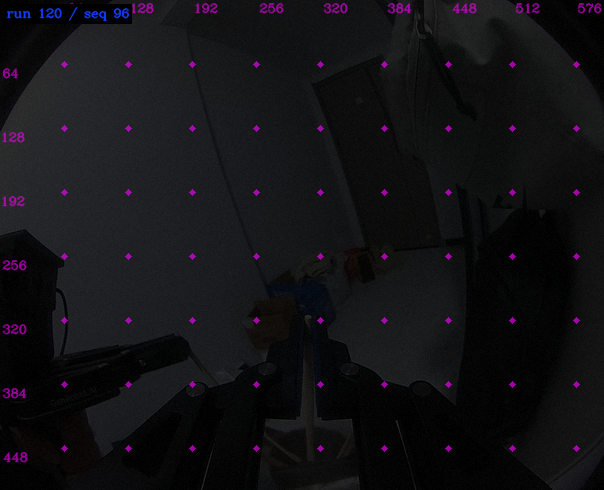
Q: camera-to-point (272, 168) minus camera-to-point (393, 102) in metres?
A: 1.4
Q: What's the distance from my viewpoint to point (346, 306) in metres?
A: 1.6
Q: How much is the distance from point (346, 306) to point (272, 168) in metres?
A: 1.1
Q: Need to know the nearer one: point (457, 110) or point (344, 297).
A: point (457, 110)
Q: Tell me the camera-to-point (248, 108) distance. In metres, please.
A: 1.4
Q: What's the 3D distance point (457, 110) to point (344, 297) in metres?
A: 1.6
